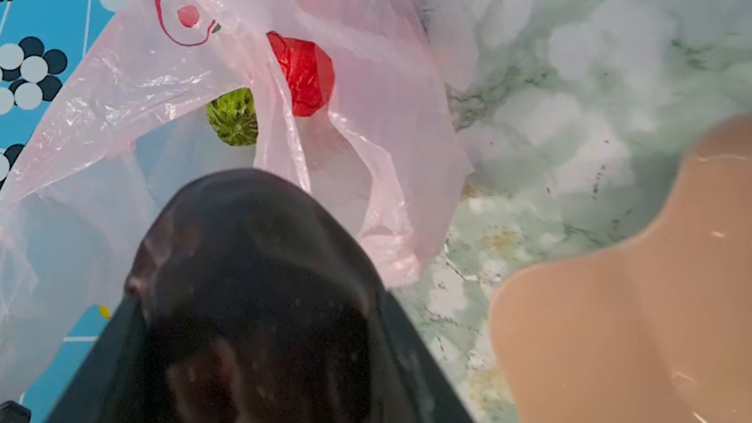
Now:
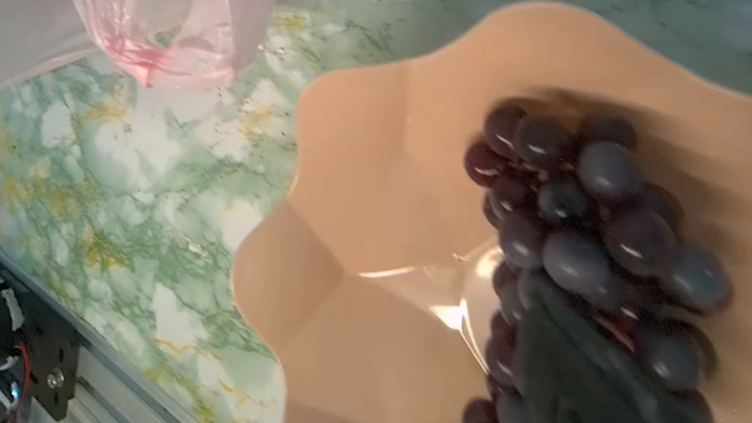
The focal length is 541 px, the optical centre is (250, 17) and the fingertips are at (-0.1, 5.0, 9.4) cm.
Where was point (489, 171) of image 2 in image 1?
out of view
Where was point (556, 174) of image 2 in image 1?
out of view
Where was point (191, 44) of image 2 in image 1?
[372, 232]
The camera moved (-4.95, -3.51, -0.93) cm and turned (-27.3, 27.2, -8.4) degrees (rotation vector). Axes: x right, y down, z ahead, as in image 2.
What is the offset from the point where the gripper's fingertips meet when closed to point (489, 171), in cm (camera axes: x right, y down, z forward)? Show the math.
Match in image 1: out of view, so can't triangulate
Depth ≈ 21.7 cm
Right of the camera ≈ 9.5 cm
Down from the camera ≈ 5.8 cm
From the fingertips = (right, down, depth) - fingertips = (9.5, 5.8, 21.7) - (-0.1, 5.0, 9.4) = (9.6, 0.8, 12.3) cm
Between the fingers? no
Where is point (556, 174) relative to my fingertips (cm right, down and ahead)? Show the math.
Match in image 1: out of view, so can't triangulate
Depth ≈ 18.7 cm
Right of the camera ≈ 10.5 cm
Down from the camera ≈ 5.1 cm
From the fingertips = (right, down, depth) - fingertips = (10.5, 5.1, 18.7) - (-0.1, 5.0, 9.4) = (10.6, 0.1, 9.3) cm
Between the fingers? no
